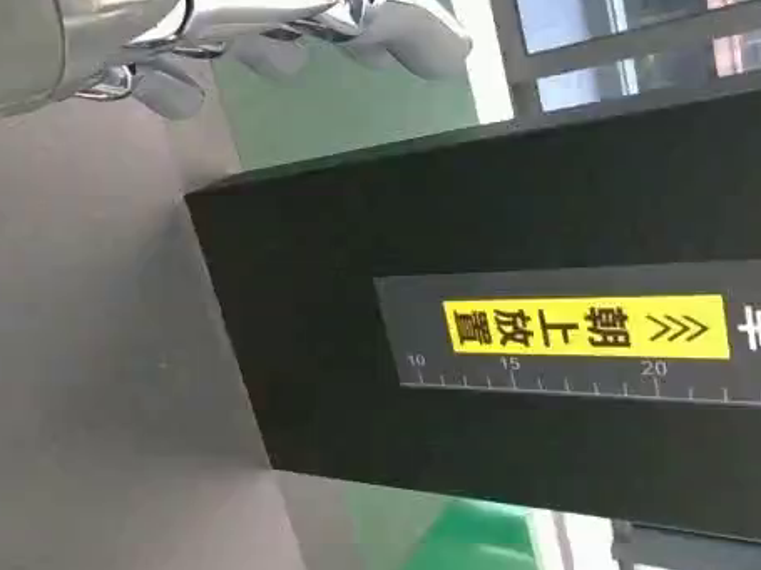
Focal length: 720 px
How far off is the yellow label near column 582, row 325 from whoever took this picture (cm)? Around 22.1cm
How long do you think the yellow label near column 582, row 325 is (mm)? Around 85mm
